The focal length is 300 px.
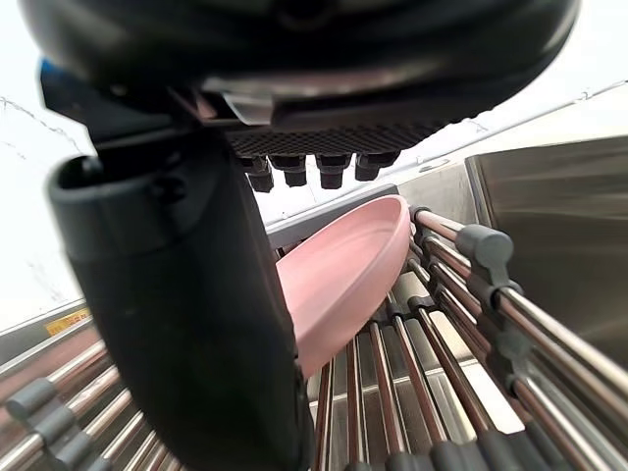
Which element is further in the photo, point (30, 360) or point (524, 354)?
point (30, 360)

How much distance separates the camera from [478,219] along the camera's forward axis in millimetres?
252

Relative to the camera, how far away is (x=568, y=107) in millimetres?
363

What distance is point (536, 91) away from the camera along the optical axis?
367 mm

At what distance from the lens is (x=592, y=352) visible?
0.196 ft

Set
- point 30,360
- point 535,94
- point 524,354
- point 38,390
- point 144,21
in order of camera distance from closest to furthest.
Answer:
1. point 144,21
2. point 524,354
3. point 38,390
4. point 30,360
5. point 535,94

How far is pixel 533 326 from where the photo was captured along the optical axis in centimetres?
7.3

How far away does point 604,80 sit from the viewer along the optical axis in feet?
1.159

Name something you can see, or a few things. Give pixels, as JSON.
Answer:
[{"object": "rod rack", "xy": [470, 294]}]

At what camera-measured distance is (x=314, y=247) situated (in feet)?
0.892

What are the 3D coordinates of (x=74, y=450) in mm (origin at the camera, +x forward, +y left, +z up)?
(130, 109, -93)

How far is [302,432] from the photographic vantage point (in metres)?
0.077

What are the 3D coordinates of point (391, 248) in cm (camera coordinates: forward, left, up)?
(12.6, -3.1, -0.3)

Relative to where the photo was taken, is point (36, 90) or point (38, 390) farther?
point (36, 90)

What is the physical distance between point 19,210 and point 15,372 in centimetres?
45.8

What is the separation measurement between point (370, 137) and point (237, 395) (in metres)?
0.063

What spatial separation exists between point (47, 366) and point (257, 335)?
21.0 centimetres

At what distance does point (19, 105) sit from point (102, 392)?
1.750 ft
